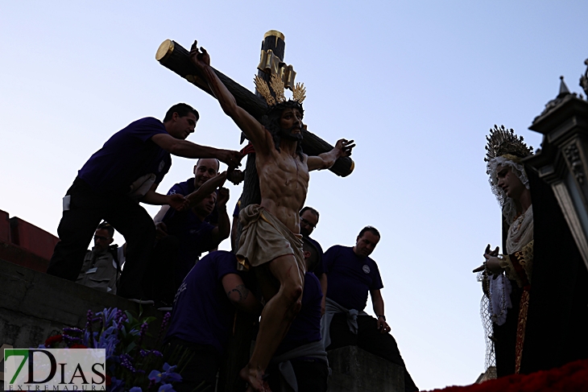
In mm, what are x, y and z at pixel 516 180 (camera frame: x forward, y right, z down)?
(5270, 1772, -122)

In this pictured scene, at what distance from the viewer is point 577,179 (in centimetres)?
212

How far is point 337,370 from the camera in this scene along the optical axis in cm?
627

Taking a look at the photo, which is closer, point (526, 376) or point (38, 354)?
point (526, 376)

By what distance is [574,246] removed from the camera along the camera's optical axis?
386 cm

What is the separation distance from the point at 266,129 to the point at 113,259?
2303 mm

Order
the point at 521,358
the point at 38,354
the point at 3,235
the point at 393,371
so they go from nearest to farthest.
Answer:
the point at 38,354 → the point at 521,358 → the point at 393,371 → the point at 3,235

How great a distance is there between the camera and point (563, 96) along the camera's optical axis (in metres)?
2.24

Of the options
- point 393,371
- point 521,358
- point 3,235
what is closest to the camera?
point 521,358

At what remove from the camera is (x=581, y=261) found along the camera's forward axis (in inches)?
145

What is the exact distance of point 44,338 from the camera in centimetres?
440

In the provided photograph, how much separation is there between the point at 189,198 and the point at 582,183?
418 cm

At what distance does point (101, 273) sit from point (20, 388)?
3.18 m

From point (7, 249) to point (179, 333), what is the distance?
4.42 metres

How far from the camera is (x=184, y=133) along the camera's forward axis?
239 inches

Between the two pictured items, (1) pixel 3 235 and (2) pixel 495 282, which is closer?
(2) pixel 495 282

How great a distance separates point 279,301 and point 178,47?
2.44 meters

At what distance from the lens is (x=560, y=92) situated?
7.49 feet

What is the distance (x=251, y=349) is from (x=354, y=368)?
1625mm

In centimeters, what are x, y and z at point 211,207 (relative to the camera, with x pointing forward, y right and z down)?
(629, -78, 11)

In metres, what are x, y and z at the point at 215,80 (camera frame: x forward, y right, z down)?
(5.26, -0.62, -0.92)

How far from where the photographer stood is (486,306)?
5277mm

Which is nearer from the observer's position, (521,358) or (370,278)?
(521,358)
